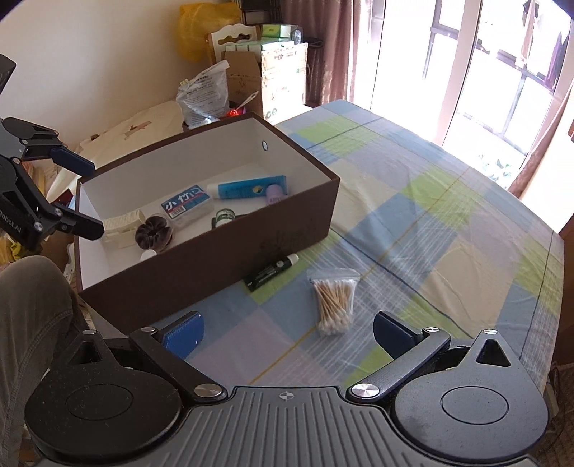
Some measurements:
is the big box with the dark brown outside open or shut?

open at the top

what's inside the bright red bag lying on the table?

the bag on the table isn't red, it's clear plastic with small tan things in it.

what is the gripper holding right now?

it isn't holding anything, the black jaws are empty.

Which has the lower depth value, the point at (273, 356) or the spot at (271, 271)?

the point at (273, 356)

